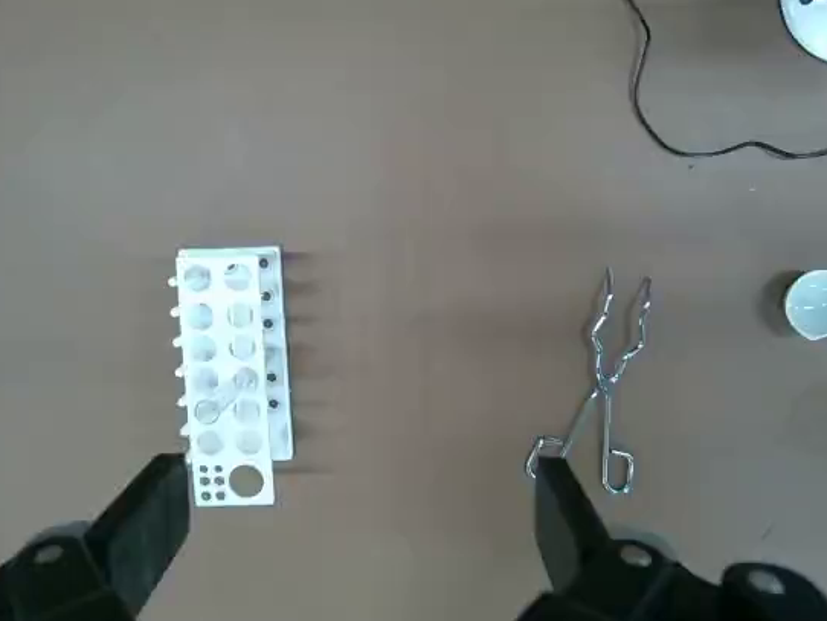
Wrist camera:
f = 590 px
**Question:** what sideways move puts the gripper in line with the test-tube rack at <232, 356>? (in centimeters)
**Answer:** Should be 13.8 cm to the left.

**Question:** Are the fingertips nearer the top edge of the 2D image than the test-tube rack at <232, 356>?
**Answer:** No.

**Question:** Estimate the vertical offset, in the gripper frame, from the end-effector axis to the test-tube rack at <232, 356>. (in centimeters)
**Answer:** It's 6.5 cm down.

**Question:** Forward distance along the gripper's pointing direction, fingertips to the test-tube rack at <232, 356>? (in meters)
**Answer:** 0.340 m or so.

